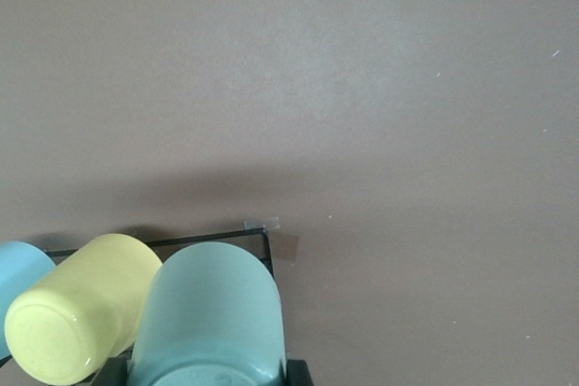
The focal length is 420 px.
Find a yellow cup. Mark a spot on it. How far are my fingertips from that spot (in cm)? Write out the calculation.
Where the fingertips would meet: at (209, 380), depth ~ 16.4 cm
Yellow cup: at (77, 318), depth ~ 21.0 cm
Forward = object depth - fingertip depth = 21.0 - 16.4 = 4.6 cm
Right of the fingertips ~ -7.0 cm
Down from the fingertips ~ -1.4 cm
Distance = sqrt(forward**2 + right**2 + down**2) = sqrt(4.6**2 + (-7.0)**2 + (-1.4)**2) = 8.5 cm
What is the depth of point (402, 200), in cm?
34.8
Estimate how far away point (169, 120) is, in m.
0.34
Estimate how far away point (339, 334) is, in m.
0.38
